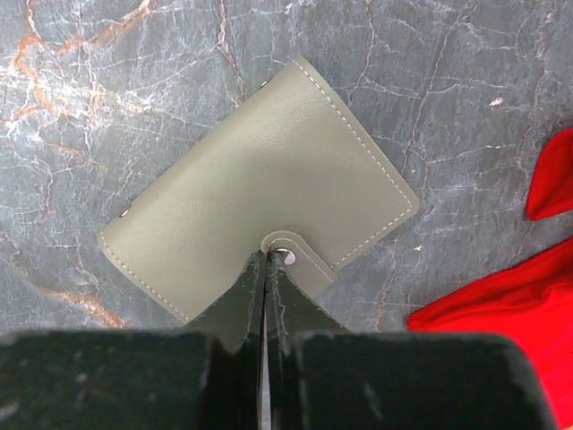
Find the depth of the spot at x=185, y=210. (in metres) 0.145 metres.
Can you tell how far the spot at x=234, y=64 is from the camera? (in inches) 5.7 inches.
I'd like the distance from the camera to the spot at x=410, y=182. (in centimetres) 17.7 centimetres.
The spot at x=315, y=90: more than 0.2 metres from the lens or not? No.
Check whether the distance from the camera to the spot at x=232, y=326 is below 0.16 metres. Yes.
